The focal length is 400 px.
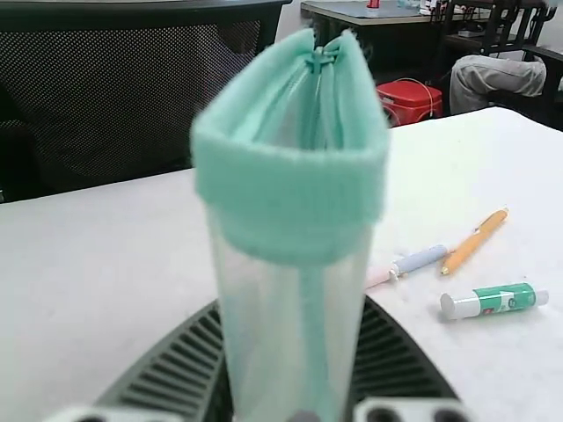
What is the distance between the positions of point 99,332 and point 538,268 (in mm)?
368

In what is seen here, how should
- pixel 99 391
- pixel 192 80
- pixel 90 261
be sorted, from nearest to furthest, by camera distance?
1. pixel 99 391
2. pixel 90 261
3. pixel 192 80

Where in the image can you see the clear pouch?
[295,265]

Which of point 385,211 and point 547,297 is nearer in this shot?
point 547,297

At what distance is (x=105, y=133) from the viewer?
1.919 feet

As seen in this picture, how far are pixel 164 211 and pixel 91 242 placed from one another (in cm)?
7.6

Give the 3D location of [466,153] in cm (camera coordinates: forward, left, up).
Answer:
(54.9, -25.3, 8.0)

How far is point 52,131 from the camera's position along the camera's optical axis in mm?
554

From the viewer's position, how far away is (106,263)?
352mm

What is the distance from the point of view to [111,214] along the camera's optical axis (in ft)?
1.364

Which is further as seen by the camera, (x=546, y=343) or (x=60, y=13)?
(x=60, y=13)

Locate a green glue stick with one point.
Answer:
(493, 301)

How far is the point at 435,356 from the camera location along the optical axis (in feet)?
0.911

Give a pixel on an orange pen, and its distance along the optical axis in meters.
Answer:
(475,242), 0.378 meters

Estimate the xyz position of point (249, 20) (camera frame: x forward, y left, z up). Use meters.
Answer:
(0.573, 0.048, 0.274)

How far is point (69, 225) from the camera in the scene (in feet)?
1.307

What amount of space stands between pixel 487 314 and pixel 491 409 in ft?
0.271

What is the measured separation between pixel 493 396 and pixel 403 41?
213.0cm

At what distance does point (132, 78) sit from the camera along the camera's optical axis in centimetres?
55.4

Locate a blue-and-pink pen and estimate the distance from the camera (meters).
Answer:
(409, 265), 0.349 meters

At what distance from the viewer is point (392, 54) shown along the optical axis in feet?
6.869
